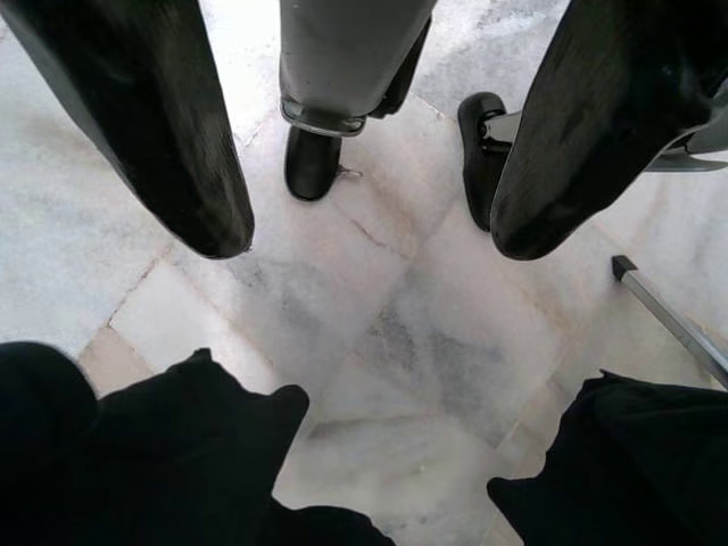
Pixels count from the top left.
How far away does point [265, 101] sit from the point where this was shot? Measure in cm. roughly 59.5 cm
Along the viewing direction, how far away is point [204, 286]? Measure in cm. roughly 60.6 cm
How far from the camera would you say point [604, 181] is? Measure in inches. roughly 2.7 in
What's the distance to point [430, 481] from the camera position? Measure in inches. roughly 26.0 in
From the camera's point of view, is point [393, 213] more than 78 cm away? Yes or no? no
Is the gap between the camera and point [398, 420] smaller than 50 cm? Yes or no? no
